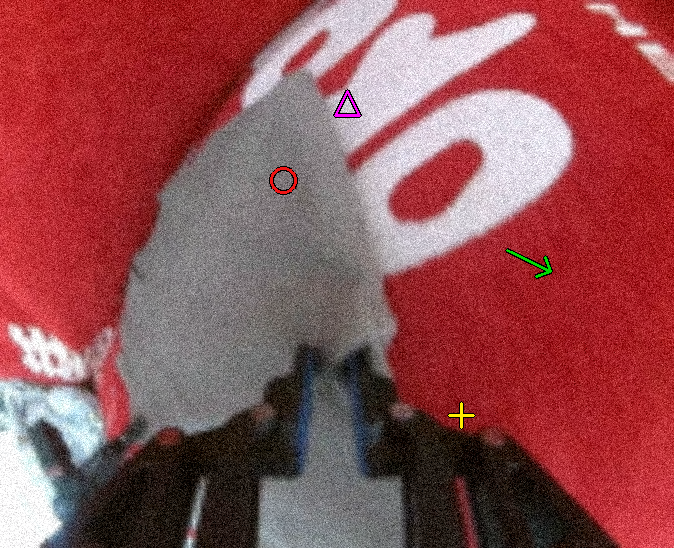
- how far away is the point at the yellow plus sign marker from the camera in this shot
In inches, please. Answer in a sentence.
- In camera coordinates, the point at the yellow plus sign marker has a depth of 4 inches.
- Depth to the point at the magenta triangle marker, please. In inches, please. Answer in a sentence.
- The point at the magenta triangle marker appears at a camera distance of 6 inches.
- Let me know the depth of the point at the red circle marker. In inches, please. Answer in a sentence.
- The point at the red circle marker is at a depth of 5 inches.
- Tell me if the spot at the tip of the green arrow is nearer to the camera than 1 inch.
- no
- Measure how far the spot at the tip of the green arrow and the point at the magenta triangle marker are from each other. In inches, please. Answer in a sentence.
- A string stretched from the spot at the tip of the green arrow to the point at the magenta triangle marker would measure 5 inches.
